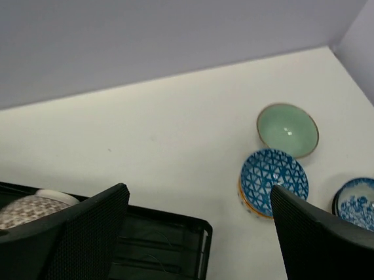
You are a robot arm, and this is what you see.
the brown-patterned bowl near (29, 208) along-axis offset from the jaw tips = 52 millimetres
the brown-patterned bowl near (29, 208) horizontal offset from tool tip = Left by 192 millimetres
